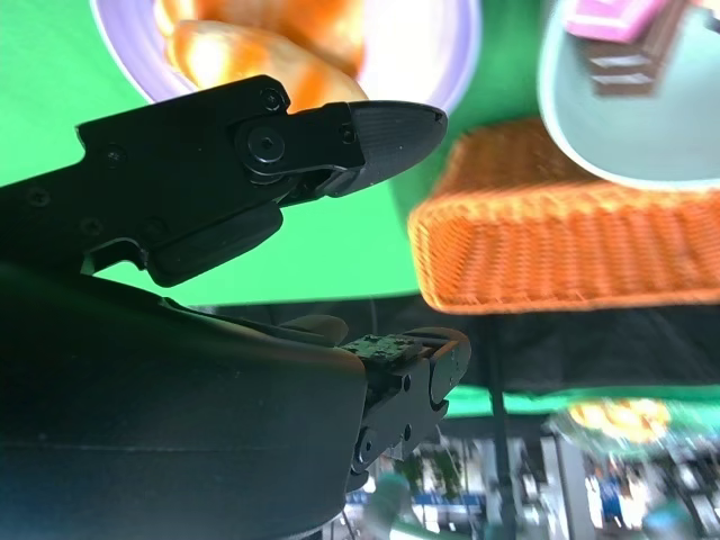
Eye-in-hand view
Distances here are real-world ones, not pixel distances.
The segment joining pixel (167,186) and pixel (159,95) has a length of 24.3 cm.
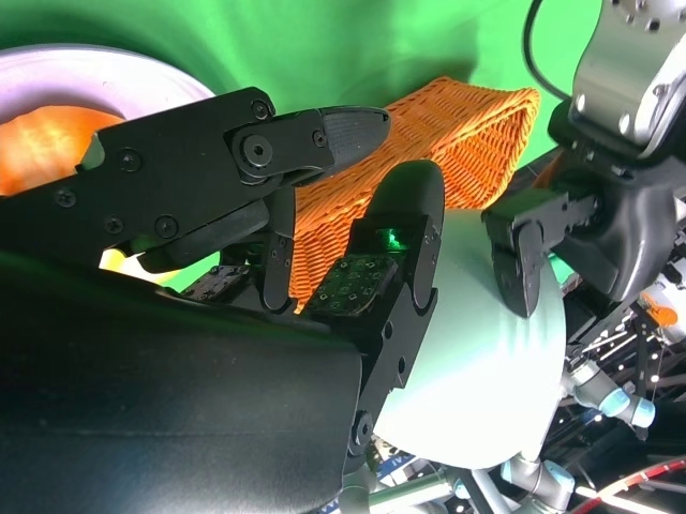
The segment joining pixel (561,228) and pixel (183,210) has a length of 22.6 cm.
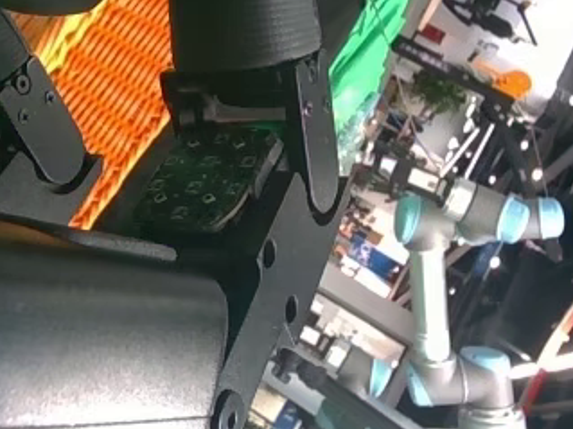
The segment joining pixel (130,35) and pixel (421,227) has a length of 104.8 cm.
